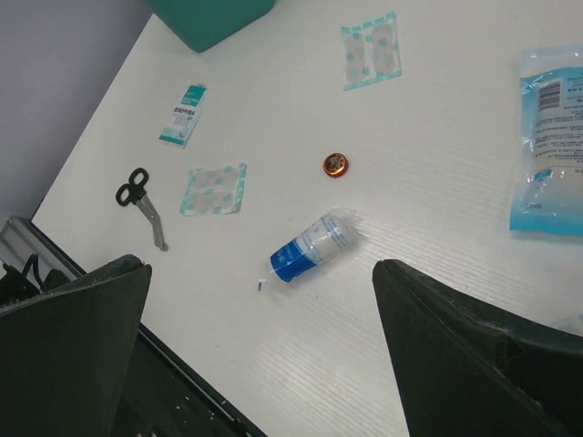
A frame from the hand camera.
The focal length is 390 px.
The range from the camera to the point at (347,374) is 0.355 meters.
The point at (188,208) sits 0.496 meters from the camera.
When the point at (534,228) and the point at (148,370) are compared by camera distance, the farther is the point at (148,370).
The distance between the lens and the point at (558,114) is 0.332 meters.
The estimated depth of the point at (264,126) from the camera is 0.486 meters.
